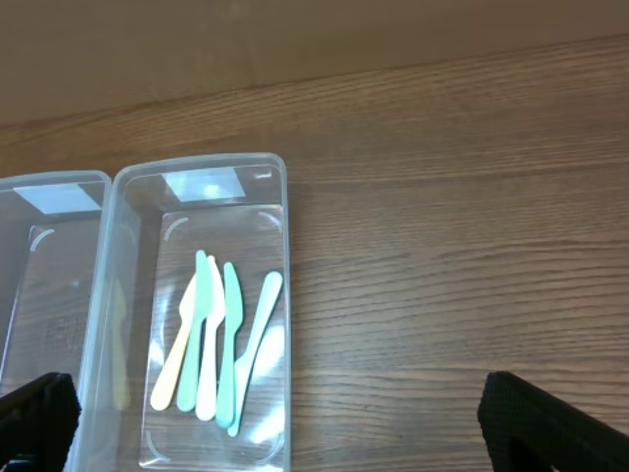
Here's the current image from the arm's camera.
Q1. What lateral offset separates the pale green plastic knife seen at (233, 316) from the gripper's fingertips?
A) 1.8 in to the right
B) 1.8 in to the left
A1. B) 1.8 in to the left

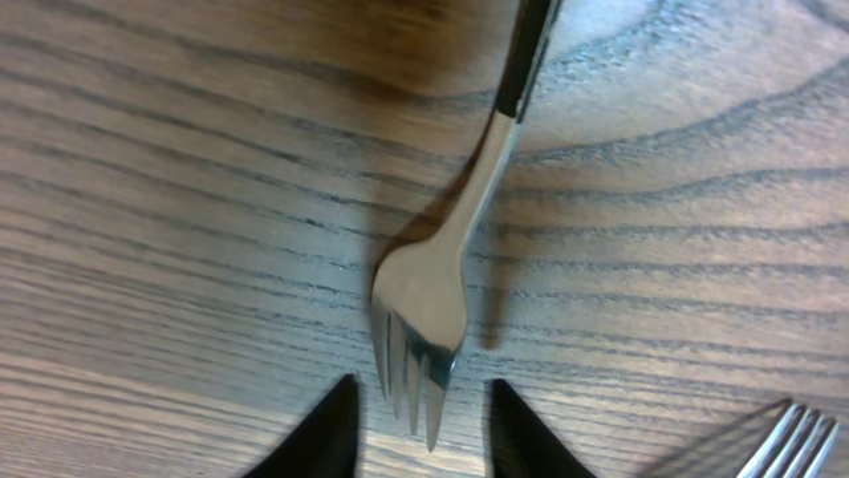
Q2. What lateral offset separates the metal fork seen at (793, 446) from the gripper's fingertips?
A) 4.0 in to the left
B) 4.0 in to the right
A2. B) 4.0 in to the right

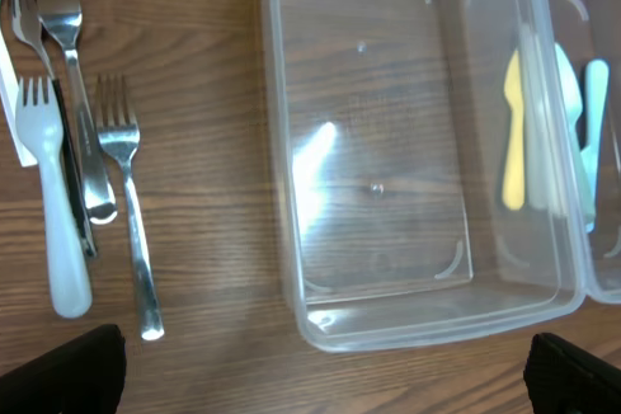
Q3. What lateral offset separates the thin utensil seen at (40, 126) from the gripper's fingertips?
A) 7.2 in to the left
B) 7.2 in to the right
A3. A) 7.2 in to the left

